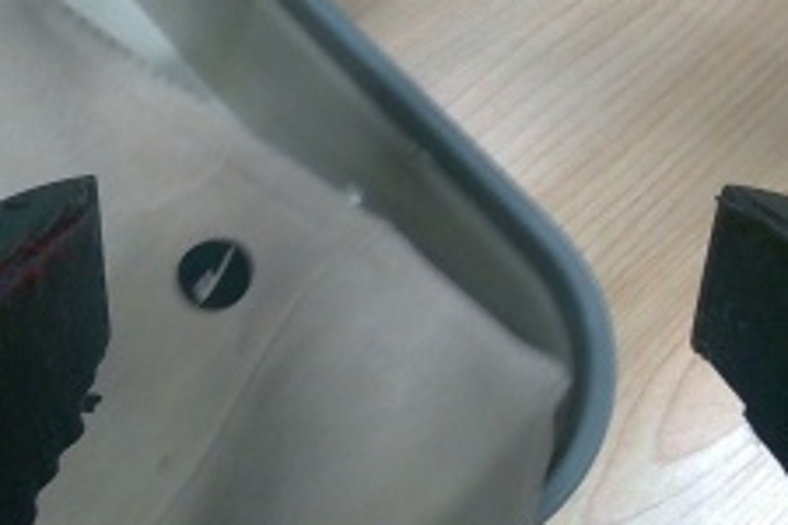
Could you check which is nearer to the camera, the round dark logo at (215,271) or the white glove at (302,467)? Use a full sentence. Of the round dark logo at (215,271) and the white glove at (302,467), the camera is closer to the white glove.
